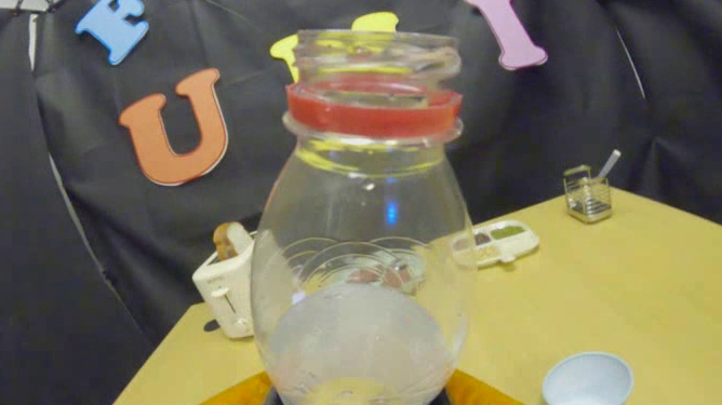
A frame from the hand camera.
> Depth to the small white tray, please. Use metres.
around 0.635 meters
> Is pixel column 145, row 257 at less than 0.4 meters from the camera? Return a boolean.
false
